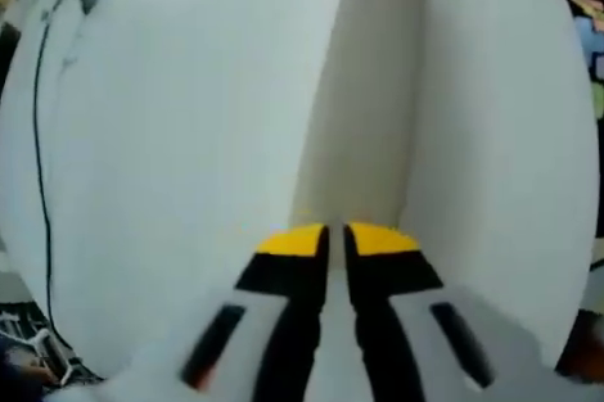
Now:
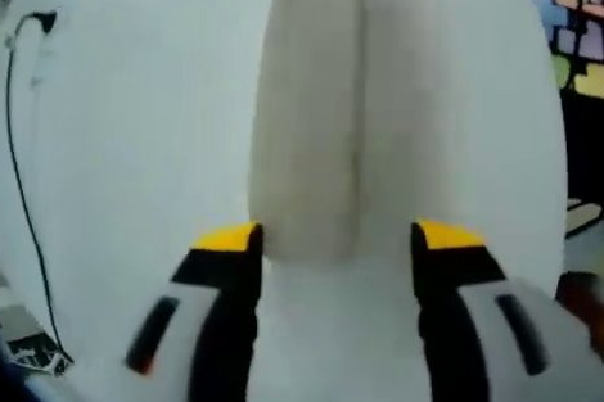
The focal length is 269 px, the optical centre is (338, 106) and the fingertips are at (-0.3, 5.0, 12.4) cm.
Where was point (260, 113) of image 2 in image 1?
[319, 114]
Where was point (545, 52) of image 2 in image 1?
[584, 78]
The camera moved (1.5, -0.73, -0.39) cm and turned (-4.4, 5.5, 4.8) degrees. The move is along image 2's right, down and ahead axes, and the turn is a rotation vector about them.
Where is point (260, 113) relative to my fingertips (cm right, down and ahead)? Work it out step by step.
Same point in image 1: (319, 114)
Lens distortion: too large to triangulate
Depth ≈ 14.4 cm
Right of the camera = (x − centre x) × depth ÷ focal length = (260 − 338) × 14.4 ÷ 269 = -4.2 cm
Down from the camera = (y − centre y) × depth ÷ focal length = (113 − 106) × 14.4 ÷ 269 = 0.4 cm
From the fingertips = (right, down, depth) − fingertips = (-4.2, 0.4, 14.4) − (-0.3, 5.0, 12.4) = (-3.9, -4.6, 2.0) cm
Between the fingers? no
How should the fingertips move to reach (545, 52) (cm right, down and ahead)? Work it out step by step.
Same point in image 1: (584, 78)
Lens distortion: too large to triangulate
Depth ≈ 17.1 cm
Right of the camera ≈ 17.2 cm
Down from the camera ≈ -4.5 cm
From the fingertips = (right, down, depth) − fingertips = (17.2, -4.5, 17.1) − (-0.3, 5.0, 12.4) = (17.5, -9.5, 4.7) cm
Between the fingers? no
